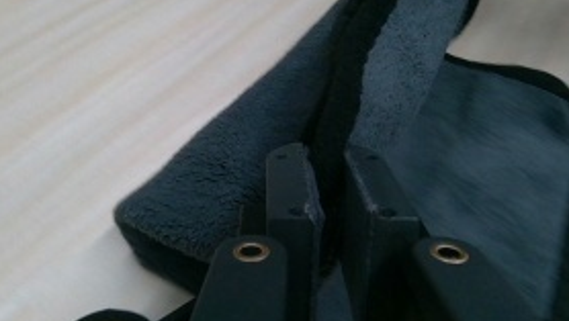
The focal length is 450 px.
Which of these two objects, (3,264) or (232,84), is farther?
(232,84)

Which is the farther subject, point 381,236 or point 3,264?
point 3,264

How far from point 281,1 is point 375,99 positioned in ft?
0.527

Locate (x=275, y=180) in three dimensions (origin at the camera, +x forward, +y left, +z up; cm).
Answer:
(8.7, 0.2, -0.4)

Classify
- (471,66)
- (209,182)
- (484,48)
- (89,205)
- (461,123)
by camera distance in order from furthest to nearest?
(484,48), (471,66), (461,123), (89,205), (209,182)

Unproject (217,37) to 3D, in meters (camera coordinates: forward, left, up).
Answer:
(0.256, 0.039, 0.071)

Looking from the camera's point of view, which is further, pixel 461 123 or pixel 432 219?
pixel 461 123

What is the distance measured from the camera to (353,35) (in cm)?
15.1

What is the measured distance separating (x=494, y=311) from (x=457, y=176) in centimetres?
16.7

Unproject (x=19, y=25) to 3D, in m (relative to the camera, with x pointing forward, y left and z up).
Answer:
(0.244, 0.148, 0.075)

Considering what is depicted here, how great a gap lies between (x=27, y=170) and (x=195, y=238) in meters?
0.102

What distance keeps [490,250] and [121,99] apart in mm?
185

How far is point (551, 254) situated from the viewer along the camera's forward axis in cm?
19.3

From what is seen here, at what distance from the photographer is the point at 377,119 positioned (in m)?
0.144

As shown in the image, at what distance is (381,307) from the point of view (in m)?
0.075

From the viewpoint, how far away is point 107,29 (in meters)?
0.250

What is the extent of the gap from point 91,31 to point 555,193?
0.257 m

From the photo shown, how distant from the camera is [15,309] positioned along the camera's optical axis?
0.159 metres

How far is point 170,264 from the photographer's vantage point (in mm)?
167

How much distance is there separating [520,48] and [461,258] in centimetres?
26.3

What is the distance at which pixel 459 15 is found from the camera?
199 mm

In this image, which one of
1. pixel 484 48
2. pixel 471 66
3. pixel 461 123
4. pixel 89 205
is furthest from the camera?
pixel 484 48

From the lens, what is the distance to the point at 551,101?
241 millimetres
